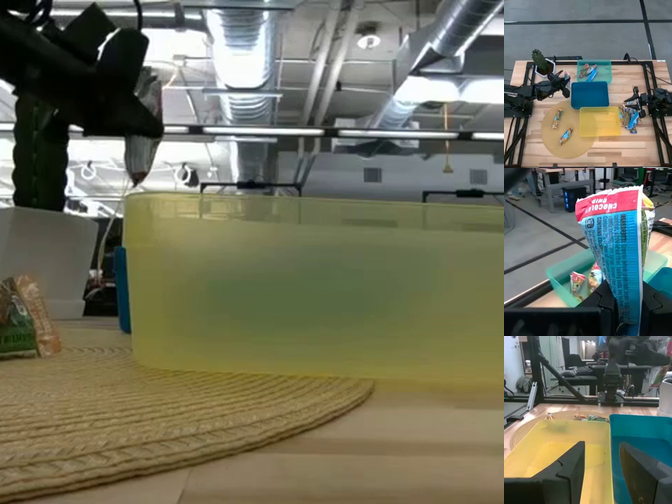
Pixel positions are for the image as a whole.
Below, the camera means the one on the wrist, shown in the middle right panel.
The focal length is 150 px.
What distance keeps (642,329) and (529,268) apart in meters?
1.923

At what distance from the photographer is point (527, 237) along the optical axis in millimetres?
2508

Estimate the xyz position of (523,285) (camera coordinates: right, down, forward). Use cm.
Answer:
(-63.9, 34.3, 161.8)

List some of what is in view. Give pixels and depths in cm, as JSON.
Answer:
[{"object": "blue-white granola bar", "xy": [619, 247], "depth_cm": 6.2}]

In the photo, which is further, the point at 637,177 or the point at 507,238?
the point at 637,177

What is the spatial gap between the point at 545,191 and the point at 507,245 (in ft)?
5.347

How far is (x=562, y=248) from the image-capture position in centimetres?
216.2

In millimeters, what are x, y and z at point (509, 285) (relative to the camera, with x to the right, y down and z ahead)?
(-779, 342, 1633)

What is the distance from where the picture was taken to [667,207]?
3159 millimetres

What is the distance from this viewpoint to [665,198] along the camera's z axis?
3.666m

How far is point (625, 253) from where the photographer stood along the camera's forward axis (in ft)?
0.203

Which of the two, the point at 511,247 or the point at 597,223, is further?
the point at 511,247

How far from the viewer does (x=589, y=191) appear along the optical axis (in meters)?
3.879

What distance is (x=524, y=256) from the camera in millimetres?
2057

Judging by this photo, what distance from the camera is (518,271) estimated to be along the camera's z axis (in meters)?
1.810

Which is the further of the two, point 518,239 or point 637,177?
point 637,177

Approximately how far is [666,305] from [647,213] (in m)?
0.041

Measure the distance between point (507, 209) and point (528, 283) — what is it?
1900 millimetres
